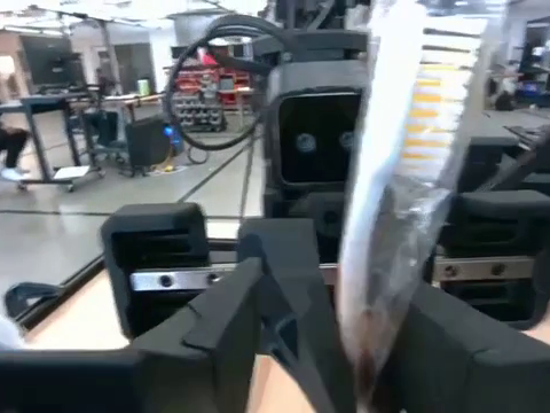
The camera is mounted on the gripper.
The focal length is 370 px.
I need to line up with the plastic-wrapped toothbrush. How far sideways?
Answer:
Right: 15 millimetres
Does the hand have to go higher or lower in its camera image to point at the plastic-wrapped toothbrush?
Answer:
Up
